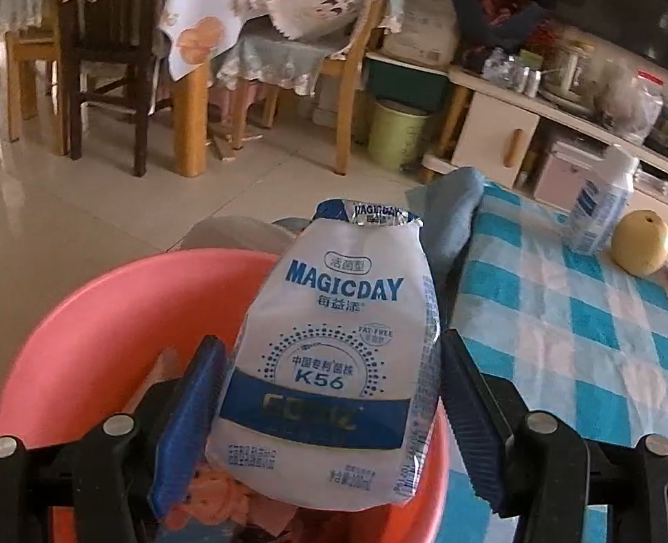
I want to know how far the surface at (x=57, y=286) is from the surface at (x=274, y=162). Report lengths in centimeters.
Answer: 89.7cm.
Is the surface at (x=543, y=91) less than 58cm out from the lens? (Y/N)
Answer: N.
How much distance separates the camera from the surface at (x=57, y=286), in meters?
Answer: 0.854m.
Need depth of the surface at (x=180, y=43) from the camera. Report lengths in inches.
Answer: 39.1in.
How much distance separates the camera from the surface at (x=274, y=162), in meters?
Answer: 1.496m.
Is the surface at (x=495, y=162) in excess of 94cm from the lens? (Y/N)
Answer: Y.
